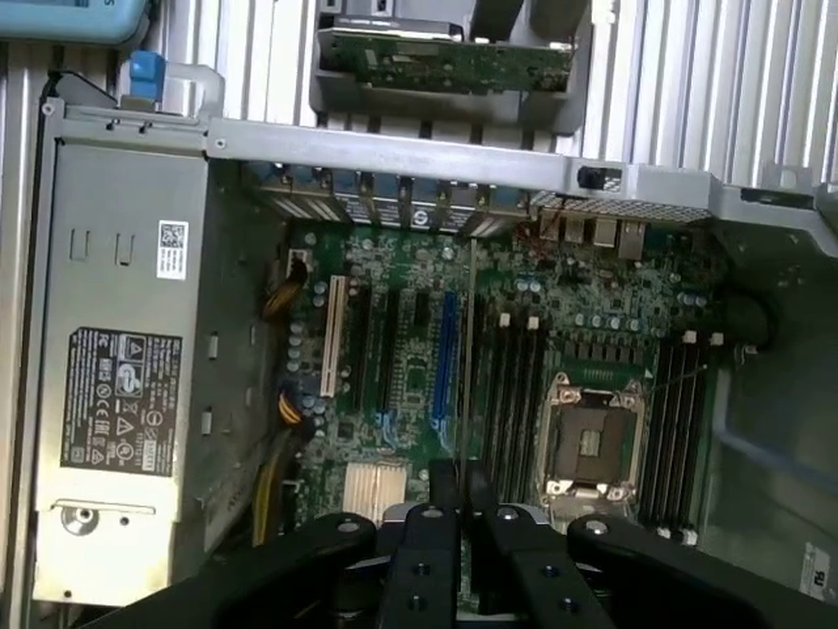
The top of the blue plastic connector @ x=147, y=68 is 158 mm above the table.
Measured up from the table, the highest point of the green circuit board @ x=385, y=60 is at 75 mm.
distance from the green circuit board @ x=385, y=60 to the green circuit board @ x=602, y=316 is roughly 234 mm
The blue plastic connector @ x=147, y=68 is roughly 14 mm across.
